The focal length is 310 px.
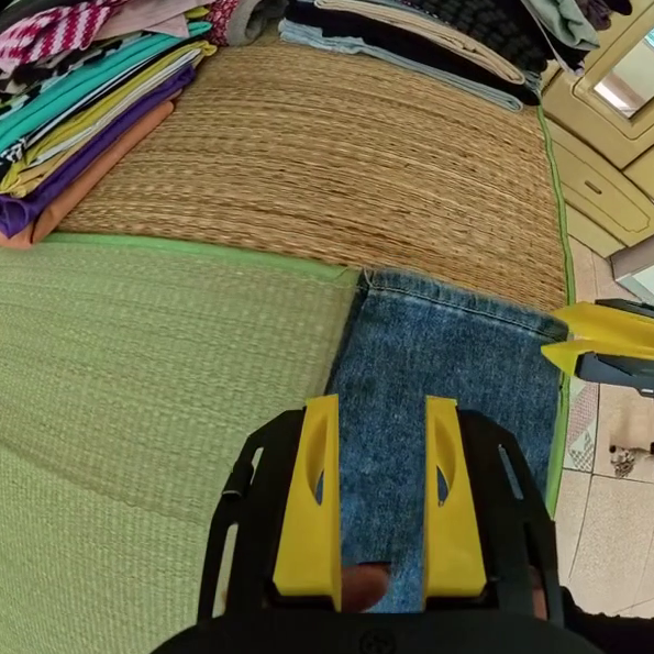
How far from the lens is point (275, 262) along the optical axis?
1.097 feet

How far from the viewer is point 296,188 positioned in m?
0.371

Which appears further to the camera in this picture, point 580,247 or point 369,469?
point 580,247

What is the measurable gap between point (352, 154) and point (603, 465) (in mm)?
1633

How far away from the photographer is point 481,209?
37.9 cm

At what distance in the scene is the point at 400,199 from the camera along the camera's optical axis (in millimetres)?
373

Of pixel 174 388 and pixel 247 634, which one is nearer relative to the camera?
pixel 247 634

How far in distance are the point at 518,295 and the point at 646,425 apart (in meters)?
1.815

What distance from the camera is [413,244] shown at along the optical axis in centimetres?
35.0

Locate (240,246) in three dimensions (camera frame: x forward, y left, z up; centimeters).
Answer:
(34.0, 9.6, 9.0)

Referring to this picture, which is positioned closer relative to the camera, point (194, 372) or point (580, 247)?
point (194, 372)

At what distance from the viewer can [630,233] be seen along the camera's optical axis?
1132mm

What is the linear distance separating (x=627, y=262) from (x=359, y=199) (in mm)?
1912

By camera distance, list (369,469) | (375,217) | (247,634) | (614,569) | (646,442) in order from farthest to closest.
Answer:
(646,442), (614,569), (375,217), (369,469), (247,634)

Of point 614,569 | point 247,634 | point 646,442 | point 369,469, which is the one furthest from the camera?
point 646,442

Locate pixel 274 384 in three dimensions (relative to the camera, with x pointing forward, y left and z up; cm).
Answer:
(29.0, 5.1, -5.2)

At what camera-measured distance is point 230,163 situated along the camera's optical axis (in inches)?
15.16

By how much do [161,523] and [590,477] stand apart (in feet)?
5.273

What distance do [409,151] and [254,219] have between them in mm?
236

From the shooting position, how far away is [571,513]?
2.903 ft

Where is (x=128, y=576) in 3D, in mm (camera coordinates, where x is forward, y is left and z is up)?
(216, 224, -234)

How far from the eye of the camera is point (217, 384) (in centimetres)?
28.8

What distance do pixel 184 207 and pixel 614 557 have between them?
6.900 feet
